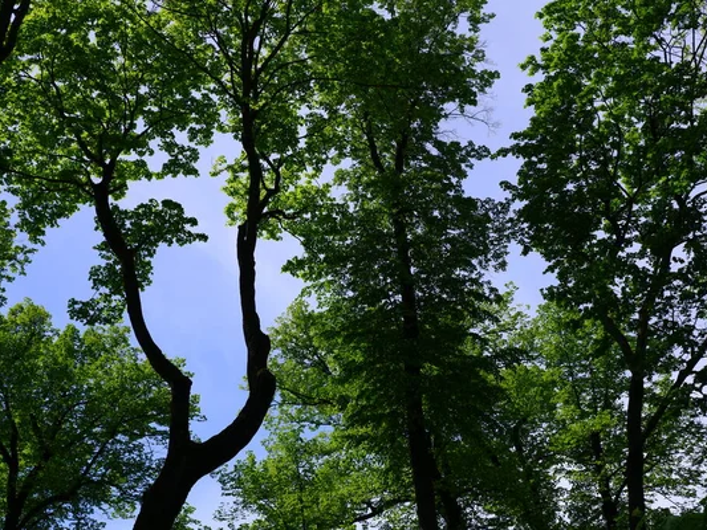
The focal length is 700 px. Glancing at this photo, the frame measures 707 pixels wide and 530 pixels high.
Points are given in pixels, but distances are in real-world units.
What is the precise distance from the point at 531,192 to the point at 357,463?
12579 millimetres

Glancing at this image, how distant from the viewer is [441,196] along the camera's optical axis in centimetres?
2026

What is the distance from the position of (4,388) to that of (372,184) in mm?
17223

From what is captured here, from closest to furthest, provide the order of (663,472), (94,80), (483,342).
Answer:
(94,80)
(483,342)
(663,472)

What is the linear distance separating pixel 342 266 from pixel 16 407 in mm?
15104

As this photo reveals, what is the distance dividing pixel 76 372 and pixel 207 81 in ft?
56.5

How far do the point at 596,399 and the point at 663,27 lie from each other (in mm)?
16295

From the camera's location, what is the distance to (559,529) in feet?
76.6

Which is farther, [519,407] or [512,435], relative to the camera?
[519,407]

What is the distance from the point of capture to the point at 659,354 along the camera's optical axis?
1781cm

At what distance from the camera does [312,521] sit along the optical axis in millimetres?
25251

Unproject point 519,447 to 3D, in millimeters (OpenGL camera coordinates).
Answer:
(6628, -7289, -28104)

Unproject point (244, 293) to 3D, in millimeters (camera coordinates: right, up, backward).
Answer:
(-1911, -501, -12411)

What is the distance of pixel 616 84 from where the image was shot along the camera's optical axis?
60.0 ft

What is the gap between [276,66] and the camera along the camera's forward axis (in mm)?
16817

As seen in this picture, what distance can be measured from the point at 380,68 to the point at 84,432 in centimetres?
1942

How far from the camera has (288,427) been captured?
31892mm

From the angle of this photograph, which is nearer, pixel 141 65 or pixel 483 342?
pixel 141 65

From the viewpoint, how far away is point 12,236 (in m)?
22.1

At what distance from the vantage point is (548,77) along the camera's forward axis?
20473 millimetres

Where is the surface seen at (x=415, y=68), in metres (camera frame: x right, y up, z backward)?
(1.67, 5.27, -18.83)

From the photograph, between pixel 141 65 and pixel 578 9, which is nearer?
pixel 141 65

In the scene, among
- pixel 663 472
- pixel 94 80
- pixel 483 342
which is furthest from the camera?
pixel 663 472
